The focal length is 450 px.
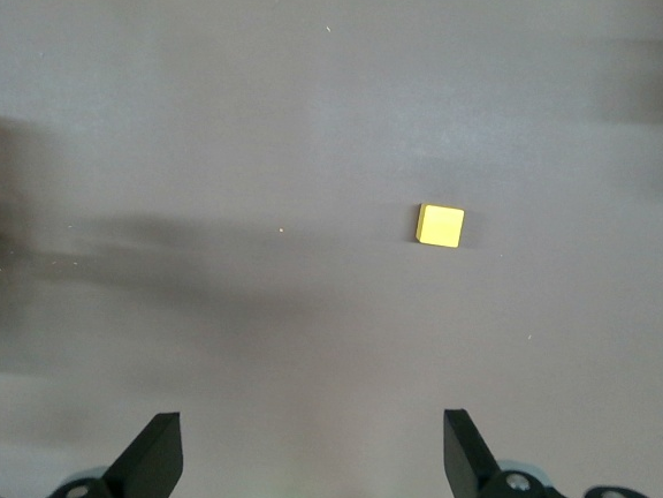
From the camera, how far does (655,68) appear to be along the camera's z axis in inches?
22.35

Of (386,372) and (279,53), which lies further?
(386,372)

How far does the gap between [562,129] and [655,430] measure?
1.545ft

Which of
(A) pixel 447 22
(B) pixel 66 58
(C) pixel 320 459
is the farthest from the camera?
(C) pixel 320 459

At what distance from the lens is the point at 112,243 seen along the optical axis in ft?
2.17

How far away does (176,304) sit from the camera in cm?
67.1

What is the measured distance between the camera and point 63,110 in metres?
0.64

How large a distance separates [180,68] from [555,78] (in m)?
0.50

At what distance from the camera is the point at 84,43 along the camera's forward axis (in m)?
0.62

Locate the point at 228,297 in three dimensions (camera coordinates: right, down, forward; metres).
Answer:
(-0.152, 0.073, 0.662)

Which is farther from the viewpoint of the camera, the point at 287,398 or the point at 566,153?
the point at 287,398

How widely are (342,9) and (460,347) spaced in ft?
1.62

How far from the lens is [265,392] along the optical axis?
26.89 inches

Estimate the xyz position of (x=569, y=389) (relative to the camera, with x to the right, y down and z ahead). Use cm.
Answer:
(35.4, 20.8, 64.6)

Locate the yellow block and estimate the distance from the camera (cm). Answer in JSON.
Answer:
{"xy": [442, 224], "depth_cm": 57.5}

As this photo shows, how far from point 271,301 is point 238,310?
0.05m

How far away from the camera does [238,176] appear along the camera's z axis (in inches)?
24.88

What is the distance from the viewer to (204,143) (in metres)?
0.63
